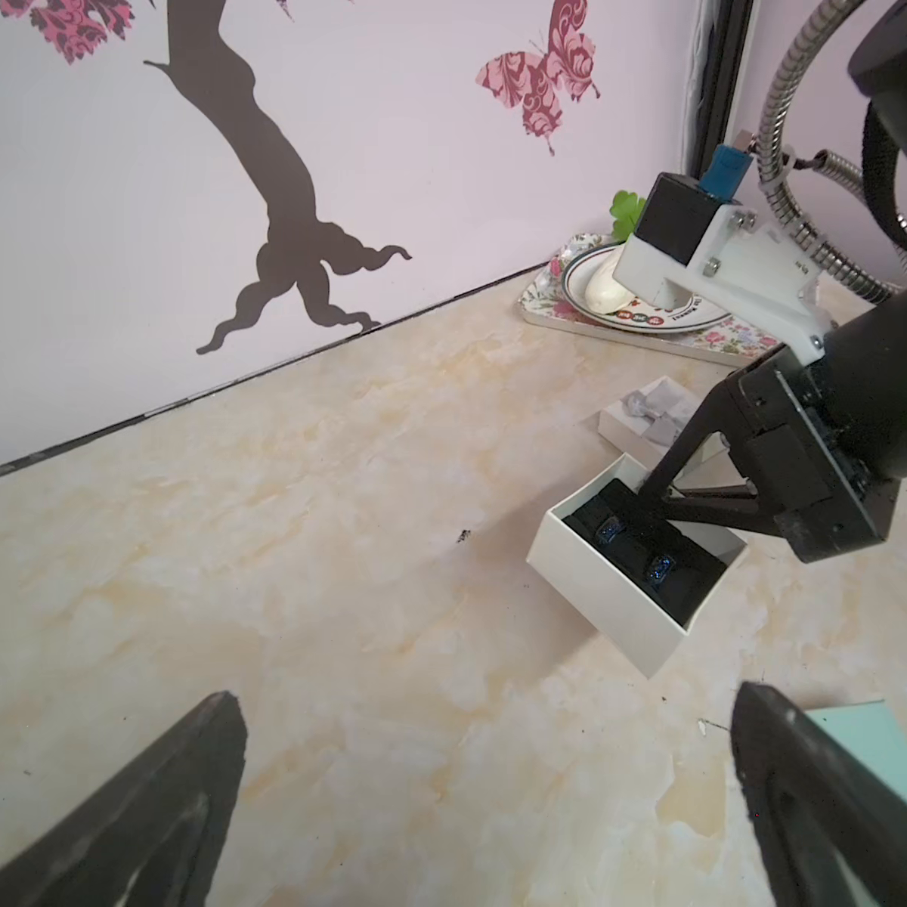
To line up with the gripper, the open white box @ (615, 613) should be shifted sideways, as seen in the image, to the left.
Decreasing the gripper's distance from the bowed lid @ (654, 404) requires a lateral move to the right.
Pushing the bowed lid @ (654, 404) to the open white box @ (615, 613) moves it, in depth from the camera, closer
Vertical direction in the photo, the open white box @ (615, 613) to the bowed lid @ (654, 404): up.
